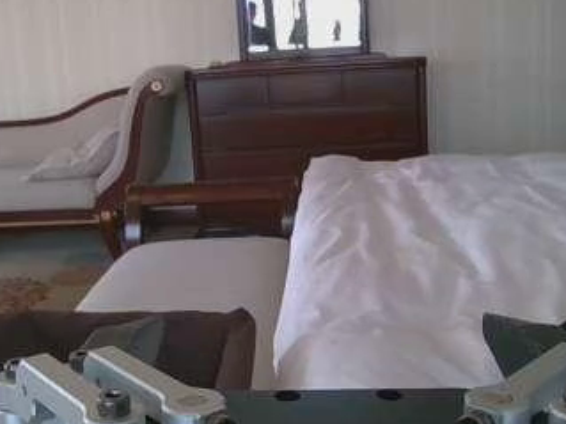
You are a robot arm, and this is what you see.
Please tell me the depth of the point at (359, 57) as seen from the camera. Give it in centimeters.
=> About 328 centimeters.
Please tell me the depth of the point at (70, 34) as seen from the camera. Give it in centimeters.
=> About 369 centimeters.
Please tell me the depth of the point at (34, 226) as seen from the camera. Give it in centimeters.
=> About 321 centimeters.
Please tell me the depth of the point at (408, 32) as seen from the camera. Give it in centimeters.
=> About 365 centimeters.
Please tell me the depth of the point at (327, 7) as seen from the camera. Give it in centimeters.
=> About 361 centimeters.
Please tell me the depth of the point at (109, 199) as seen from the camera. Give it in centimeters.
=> About 314 centimeters.
